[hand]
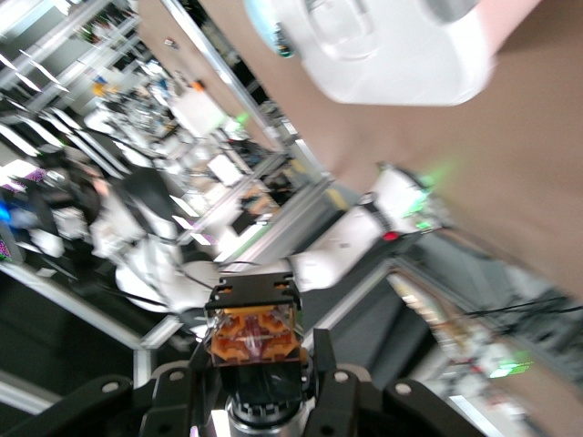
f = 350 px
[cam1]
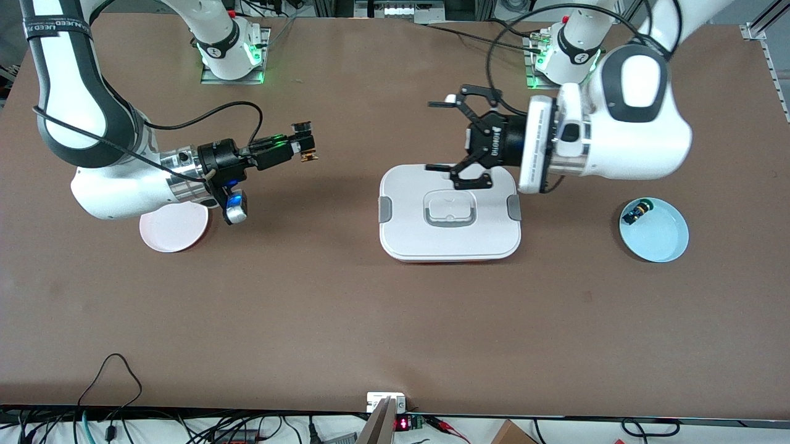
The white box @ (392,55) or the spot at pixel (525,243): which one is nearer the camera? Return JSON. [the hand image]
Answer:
{"value": "white box @ (392,55)"}
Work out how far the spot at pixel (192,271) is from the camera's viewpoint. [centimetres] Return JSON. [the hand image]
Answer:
{"value_cm": 48}
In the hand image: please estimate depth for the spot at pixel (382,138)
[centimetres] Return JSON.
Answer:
{"value_cm": 90}
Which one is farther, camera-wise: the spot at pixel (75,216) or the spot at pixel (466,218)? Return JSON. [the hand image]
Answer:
{"value": "spot at pixel (466,218)"}
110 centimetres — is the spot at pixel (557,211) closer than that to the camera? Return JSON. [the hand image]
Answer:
{"value": true}
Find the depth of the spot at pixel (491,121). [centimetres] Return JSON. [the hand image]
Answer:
{"value_cm": 54}
